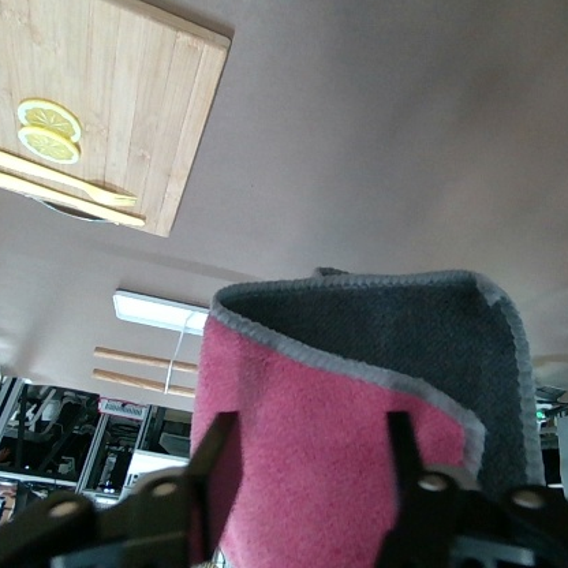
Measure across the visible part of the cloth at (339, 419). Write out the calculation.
True span ≈ 11.6 cm
Opposite edges: (193, 435), (533, 398)
Span in pixels = √((533 - 193)² + (435 - 398)²) = 342 px
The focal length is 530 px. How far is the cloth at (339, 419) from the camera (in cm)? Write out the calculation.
Distance from the camera = focal length · true span / span in pixels = 530 · 11.6 / 342 = 18.0 cm
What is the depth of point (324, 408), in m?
0.17
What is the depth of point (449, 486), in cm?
11.3
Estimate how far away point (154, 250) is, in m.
0.74
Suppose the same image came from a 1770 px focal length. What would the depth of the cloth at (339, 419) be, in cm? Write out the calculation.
Distance from the camera = focal length · true span / span in pixels = 1770 · 11.6 / 342 = 60.0 cm
